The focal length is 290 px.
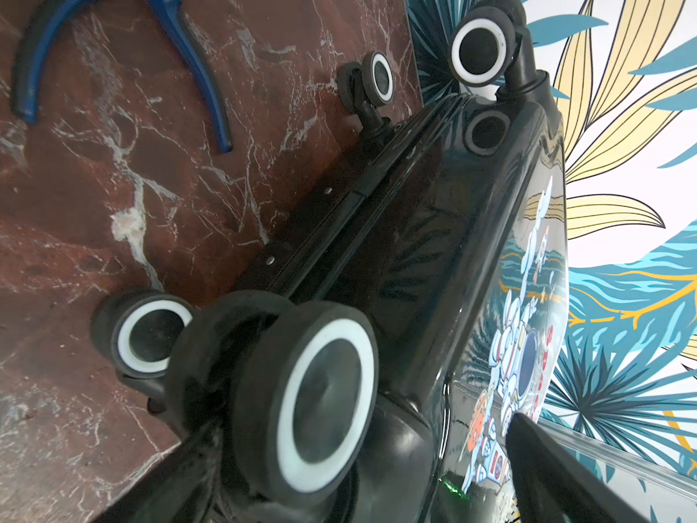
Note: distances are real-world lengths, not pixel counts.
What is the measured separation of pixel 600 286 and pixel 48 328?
74.8 centimetres

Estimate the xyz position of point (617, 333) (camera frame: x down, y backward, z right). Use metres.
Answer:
(0.135, -0.553, 0.541)

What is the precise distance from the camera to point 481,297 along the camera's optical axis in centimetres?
16.8

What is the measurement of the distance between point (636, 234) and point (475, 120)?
41.1 cm

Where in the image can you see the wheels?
(324, 399)

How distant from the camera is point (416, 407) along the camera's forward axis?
131mm

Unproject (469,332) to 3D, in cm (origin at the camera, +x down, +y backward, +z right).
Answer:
(3.7, -16.1, 6.9)

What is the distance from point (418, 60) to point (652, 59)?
314mm

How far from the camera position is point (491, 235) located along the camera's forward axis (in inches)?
7.12

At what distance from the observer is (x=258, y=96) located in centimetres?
28.9

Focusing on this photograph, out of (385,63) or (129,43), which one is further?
(385,63)

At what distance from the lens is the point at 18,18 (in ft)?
0.596

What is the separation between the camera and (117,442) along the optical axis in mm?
243

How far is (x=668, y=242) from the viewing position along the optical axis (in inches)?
16.77

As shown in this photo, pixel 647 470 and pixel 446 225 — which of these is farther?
pixel 647 470

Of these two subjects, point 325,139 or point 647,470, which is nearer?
point 325,139

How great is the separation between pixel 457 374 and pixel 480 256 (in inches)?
2.58

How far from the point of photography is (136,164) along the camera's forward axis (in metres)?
0.229
